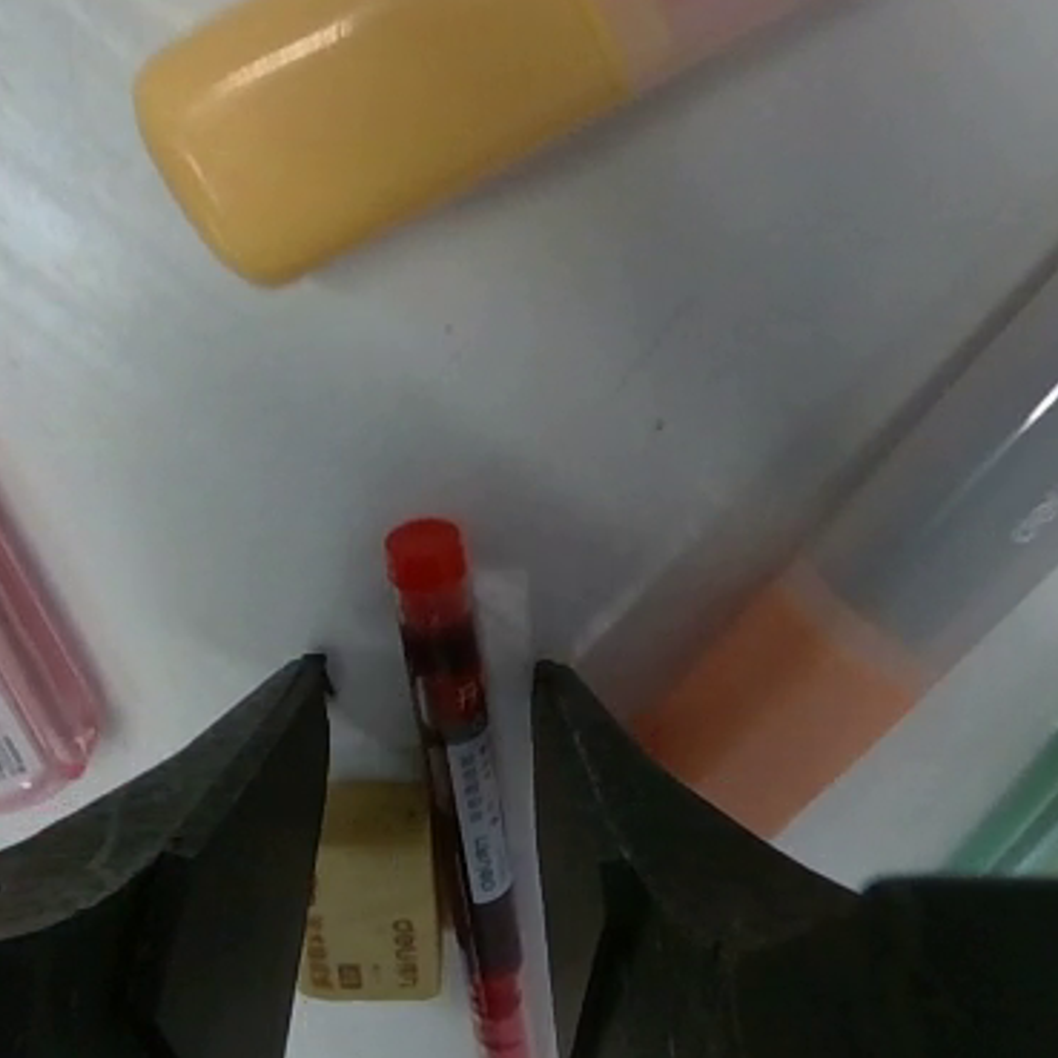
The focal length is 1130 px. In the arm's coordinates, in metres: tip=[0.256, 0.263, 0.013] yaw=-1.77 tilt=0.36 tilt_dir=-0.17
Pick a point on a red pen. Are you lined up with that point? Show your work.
Red pen: pixel (468, 858)
Where the gripper would land: (425, 690)
Offset right in the picture ≈ 0.007 m
Offset up in the picture ≈ -0.023 m
Picture right, in the arm's axes = (cos(yaw), sin(yaw)) = (cos(-1.77), sin(-1.77)) = (-0.198, -0.980)
Picture up, in the arm's axes = (-sin(yaw), cos(yaw)) = (0.980, -0.198)
Move = offset right · picture right + offset up · picture up = 0.007 · (-0.198, -0.980) + (-0.023) · (0.980, -0.198) = (-0.024, -0.002) m
Goal = tip + move = (0.256, 0.263) + (-0.024, -0.002) = (0.232, 0.261) m
Distance to move = √((-0.024)² + (-0.002)²) = 0.024 m
Lined up (within 0.02 m)? 0.024 ≥ 0.02, so no
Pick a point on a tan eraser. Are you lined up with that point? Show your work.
Tan eraser: pixel (374, 933)
Where the gripper would land: (425, 690)
Offset right in the picture ≈ -0.007 m
Offset up in the picture ≈ -0.036 m
Picture right, in the arm's axes = (cos(yaw), sin(yaw)) = (cos(-1.77), sin(-1.77)) = (-0.198, -0.980)
Picture up, in the arm's axes = (-sin(yaw), cos(yaw)) = (0.980, -0.198)
Move = offset right · picture right + offset up · picture up = -0.007 · (-0.198, -0.980) + (-0.036) · (0.980, -0.198) = (-0.034, 0.014) m
Goal = tip + move = (0.256, 0.263) + (-0.034, 0.014) = (0.222, 0.277) m
Distance to move = √((-0.034)² + 0.014²) = 0.037 m
Lined up (within 0.02 m)? 0.037 ≥ 0.02, so no
